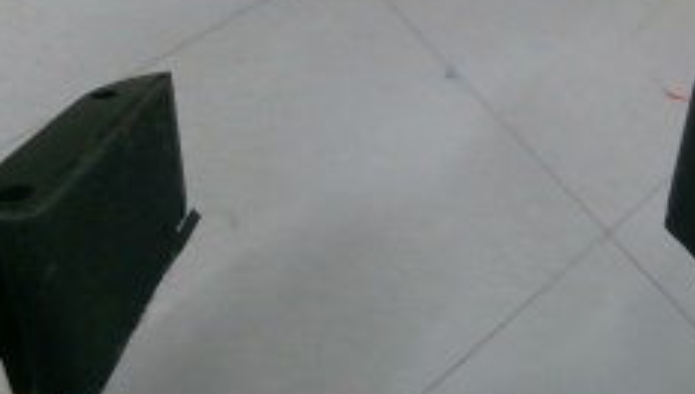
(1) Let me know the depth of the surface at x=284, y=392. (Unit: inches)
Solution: About 5 in from the camera.
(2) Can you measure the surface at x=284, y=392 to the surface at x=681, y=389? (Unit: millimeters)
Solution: It comes to 77 mm.
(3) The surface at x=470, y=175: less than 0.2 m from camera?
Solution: yep
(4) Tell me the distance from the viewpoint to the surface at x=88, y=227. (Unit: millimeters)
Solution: Approximately 77 mm.
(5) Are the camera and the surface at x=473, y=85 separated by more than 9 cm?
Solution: yep
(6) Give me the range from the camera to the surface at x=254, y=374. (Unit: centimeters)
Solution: Roughly 12 cm from the viewpoint.
